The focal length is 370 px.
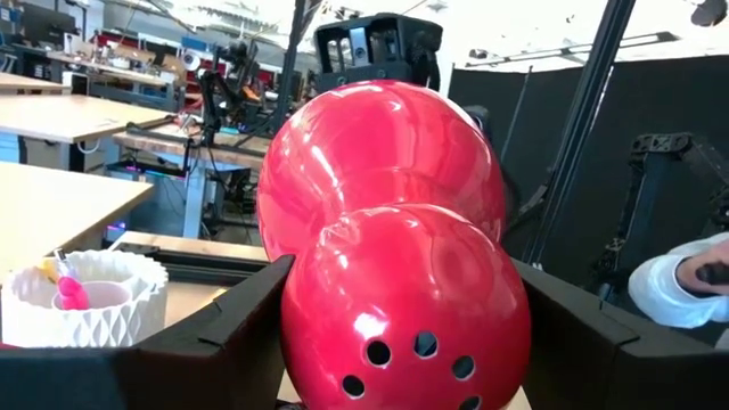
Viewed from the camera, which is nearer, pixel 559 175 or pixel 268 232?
pixel 268 232

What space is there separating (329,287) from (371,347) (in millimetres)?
13

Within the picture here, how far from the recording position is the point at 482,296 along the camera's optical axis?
0.07m

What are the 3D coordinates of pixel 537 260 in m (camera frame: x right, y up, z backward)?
(0.324, -0.100, -0.699)

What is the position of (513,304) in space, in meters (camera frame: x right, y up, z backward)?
(0.029, -0.019, -0.073)

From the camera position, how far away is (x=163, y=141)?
1.73 metres

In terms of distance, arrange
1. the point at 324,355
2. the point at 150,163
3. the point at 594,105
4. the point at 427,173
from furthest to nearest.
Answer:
the point at 150,163
the point at 594,105
the point at 427,173
the point at 324,355

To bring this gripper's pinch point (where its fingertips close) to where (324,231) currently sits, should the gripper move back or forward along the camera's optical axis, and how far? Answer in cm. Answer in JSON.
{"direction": "back", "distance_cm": 2.8}

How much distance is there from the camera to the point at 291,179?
113mm

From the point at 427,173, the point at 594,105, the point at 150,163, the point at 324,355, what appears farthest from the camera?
the point at 150,163

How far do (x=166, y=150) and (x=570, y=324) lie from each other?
1913 millimetres

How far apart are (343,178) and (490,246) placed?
4.6 centimetres

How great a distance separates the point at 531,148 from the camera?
2638 mm

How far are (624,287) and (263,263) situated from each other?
0.75m

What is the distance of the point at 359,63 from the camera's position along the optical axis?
23.5 centimetres

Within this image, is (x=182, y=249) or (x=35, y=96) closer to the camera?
(x=182, y=249)

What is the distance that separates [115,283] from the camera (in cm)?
35.2

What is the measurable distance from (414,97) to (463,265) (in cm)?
6.3

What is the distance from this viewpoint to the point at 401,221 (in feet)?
0.25

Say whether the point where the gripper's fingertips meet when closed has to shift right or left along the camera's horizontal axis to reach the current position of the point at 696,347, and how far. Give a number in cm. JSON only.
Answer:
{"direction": "right", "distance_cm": 3.8}

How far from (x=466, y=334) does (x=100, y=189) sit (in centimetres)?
112.6

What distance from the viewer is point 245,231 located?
2.57 metres

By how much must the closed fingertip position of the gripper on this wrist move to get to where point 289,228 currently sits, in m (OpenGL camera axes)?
(-0.034, 0.013, -0.003)

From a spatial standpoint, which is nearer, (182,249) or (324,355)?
(324,355)

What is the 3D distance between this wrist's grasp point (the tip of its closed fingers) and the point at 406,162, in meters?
0.03

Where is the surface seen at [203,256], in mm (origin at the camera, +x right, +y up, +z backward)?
(-280, -84, -629)

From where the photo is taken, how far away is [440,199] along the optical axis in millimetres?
101
